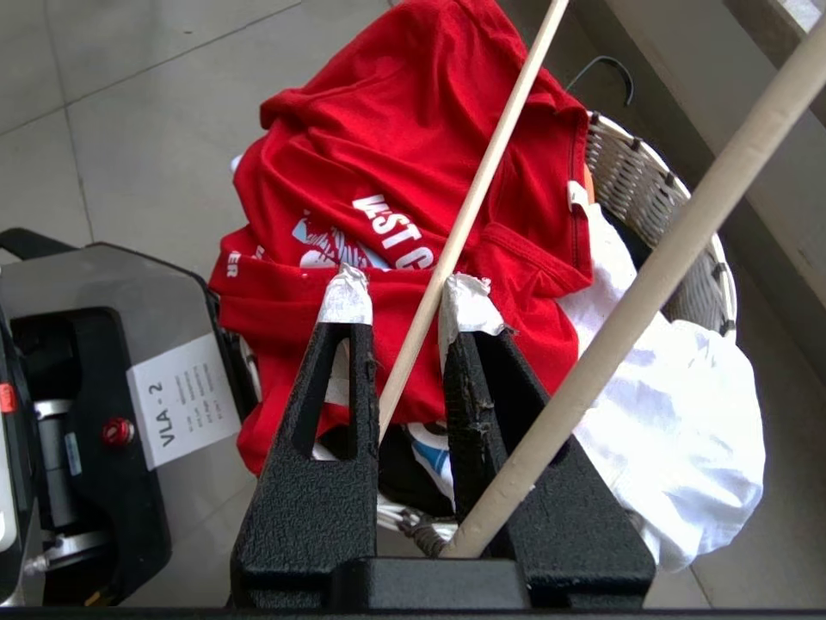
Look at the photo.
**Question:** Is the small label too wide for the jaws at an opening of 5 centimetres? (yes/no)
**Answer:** Yes.

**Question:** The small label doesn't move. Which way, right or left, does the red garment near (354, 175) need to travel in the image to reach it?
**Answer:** left

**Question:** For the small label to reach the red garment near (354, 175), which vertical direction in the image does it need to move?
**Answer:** up

